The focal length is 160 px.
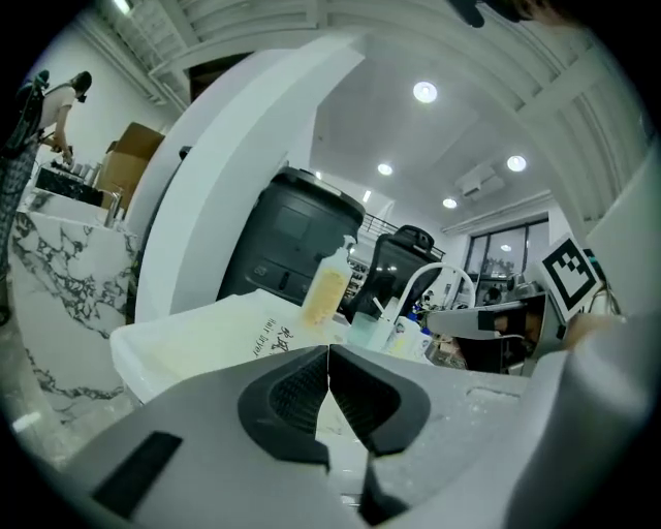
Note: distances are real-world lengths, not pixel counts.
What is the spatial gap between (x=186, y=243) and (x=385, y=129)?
5312mm

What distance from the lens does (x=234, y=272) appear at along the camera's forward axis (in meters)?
0.629

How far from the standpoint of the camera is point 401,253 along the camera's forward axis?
3.243 ft

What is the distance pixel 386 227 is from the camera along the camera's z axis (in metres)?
6.409

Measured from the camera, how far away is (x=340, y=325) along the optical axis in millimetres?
541

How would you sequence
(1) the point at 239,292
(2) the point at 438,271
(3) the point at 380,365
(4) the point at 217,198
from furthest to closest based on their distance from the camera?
1. (2) the point at 438,271
2. (1) the point at 239,292
3. (4) the point at 217,198
4. (3) the point at 380,365

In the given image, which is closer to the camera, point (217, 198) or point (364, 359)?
point (364, 359)

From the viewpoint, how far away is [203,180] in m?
0.351

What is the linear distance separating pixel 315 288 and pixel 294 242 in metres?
0.325

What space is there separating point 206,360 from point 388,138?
563.1 cm

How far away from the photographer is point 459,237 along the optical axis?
584.6cm

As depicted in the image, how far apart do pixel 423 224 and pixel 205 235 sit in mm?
7545

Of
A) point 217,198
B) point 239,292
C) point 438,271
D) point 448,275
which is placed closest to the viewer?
point 217,198

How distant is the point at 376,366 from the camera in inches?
2.79

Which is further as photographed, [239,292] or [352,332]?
[239,292]

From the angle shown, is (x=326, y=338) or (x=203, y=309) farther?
(x=326, y=338)

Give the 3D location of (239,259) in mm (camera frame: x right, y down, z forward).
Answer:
(-405, -28, 633)

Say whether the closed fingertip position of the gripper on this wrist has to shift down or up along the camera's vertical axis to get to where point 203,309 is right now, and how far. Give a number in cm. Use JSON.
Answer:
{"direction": "down", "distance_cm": 2.4}

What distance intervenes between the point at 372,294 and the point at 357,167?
5.884 meters

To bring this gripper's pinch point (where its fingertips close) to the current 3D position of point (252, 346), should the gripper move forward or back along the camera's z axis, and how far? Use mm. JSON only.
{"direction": "forward", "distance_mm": 101}

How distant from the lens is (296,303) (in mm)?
701

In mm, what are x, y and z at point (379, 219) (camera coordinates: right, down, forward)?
(2121, -2028, 6444)

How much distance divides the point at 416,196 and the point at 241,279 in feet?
22.578

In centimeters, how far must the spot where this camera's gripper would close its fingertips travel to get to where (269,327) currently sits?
21.7

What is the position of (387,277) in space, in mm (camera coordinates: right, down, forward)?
(394, 77, 1036)

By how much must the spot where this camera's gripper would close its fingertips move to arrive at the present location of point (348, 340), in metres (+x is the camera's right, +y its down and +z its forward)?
(0.050, 0.186, 0.364)

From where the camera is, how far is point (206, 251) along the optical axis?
0.429 meters
